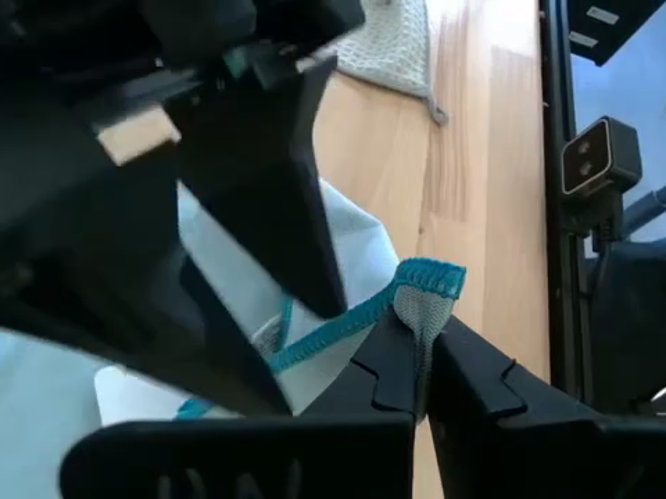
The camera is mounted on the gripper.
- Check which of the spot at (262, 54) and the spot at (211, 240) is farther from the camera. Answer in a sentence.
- Of the two, the spot at (262, 54) and the spot at (211, 240), the farther is the spot at (211, 240).
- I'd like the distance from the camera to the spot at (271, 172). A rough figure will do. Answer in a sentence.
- Looking through the camera, the spot at (271, 172) is about 5 in away.
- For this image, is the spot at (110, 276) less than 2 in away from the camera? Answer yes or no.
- No.
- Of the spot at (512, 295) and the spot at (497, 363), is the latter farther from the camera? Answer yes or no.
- No.
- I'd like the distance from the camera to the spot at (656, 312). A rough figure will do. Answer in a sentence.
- From where the picture was taken, the spot at (656, 312) is about 18 in away.
